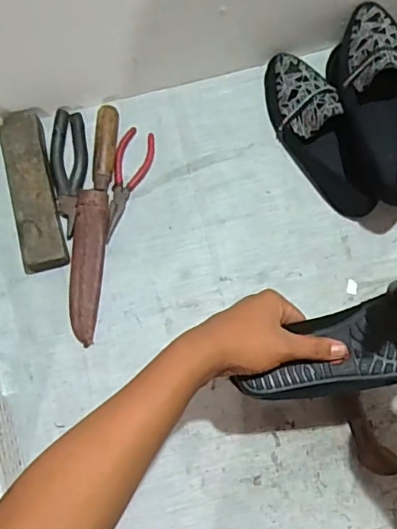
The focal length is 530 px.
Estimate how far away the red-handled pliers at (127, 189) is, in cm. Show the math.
Edges: (135, 127), (107, 242)
True size across the view ≈ 15.5 cm
Size in pixels = √((135 - 107)² + (242 - 127)²) = 118 px
Depth = focal length · true size / size in pixels = 530 · 15.5 / 118 = 69.6 cm
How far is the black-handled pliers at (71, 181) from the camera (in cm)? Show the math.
Edges: (68, 113), (68, 239)
True size across the view ≈ 16.4 cm
Size in pixels = 239 - 113 = 126 px
Depth = focal length · true size / size in pixels = 530 · 16.4 / 126 = 69.0 cm
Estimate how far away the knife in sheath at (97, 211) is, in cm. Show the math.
Edges: (106, 105), (77, 340)
True size across the view ≈ 30.1 cm
Size in pixels = √((106 - 77)² + (340 - 105)²) = 237 px
Depth = focal length · true size / size in pixels = 530 · 30.1 / 237 = 67.3 cm
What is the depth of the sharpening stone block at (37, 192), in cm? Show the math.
Edges: (16, 111), (49, 270)
True size across the view ≈ 20.4 cm
Size in pixels = √((49 - 16)² + (270 - 111)²) = 162 px
Depth = focal length · true size / size in pixels = 530 · 20.4 / 162 = 66.7 cm
